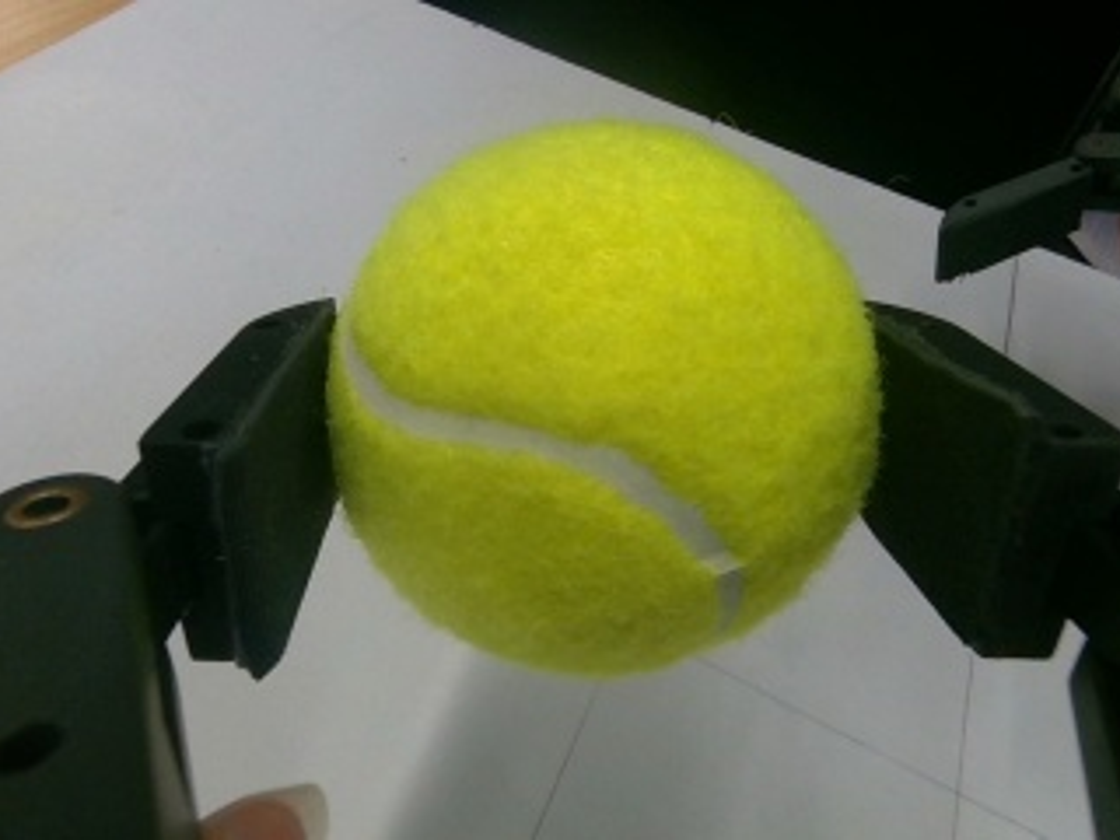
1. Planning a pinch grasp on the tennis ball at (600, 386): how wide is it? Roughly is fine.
6 cm.
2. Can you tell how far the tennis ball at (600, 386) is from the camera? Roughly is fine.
7 cm.
